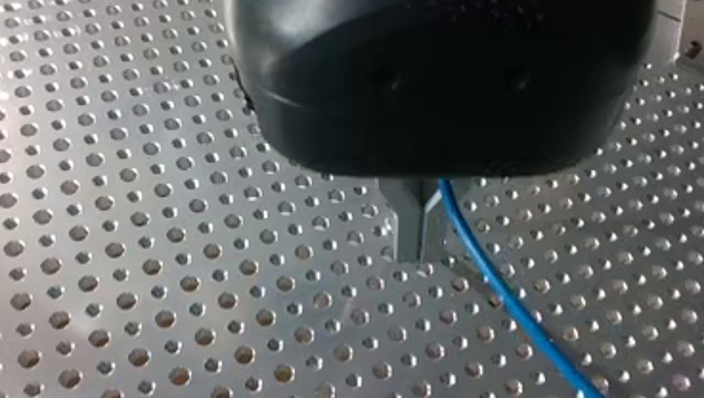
1. What's the camera depth reading for the spot at pixel (467, 343)?
a. 7.7 centimeters
b. 14.7 centimeters
c. 28.2 centimeters
c.
2. What distance is the spot at pixel (609, 255) from the camera at?
a. 31.9 centimeters
b. 19.1 centimeters
a.
3. Quick one: the spot at pixel (50, 20) nearer the lens than the spot at pixel (668, 387)?
a. No
b. Yes
a.
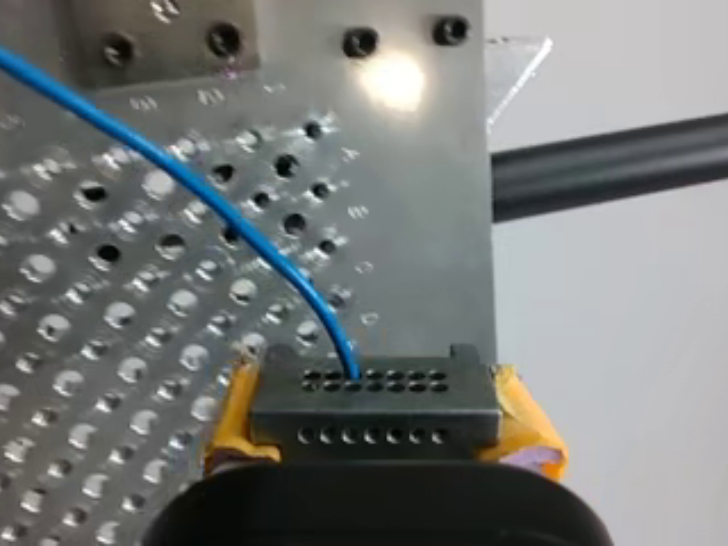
4. What's the camera depth reading for the spot at pixel (424, 174)?
a. 13.1 centimeters
b. 23.6 centimeters
b.
5. What distance is the spot at pixel (481, 283) from the camera at?
a. 25.4 centimeters
b. 11.8 centimeters
a.
